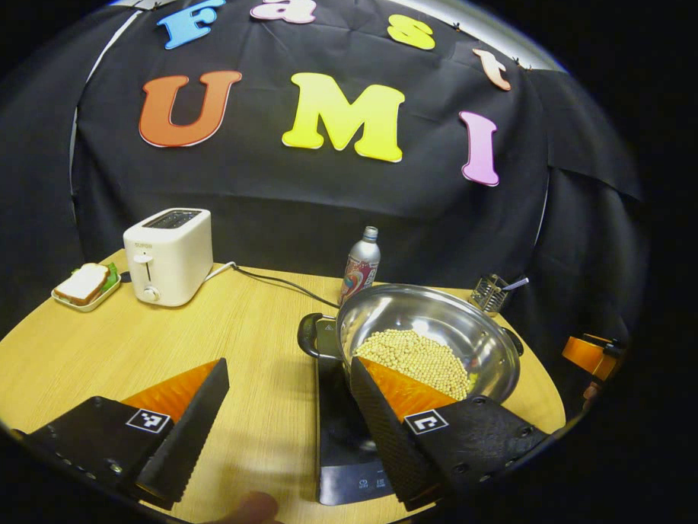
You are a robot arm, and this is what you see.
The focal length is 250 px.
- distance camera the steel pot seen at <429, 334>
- Its depth is about 36.4 cm.
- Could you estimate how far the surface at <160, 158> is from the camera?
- It's 48.5 cm away.
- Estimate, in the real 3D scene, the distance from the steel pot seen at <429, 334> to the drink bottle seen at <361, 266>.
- Straight line: 19.5 cm.
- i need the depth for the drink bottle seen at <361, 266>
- Estimated at 46.9 cm.
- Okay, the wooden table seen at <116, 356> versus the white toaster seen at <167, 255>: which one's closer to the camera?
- the wooden table
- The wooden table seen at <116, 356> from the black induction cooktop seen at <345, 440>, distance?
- About 33.9 cm.
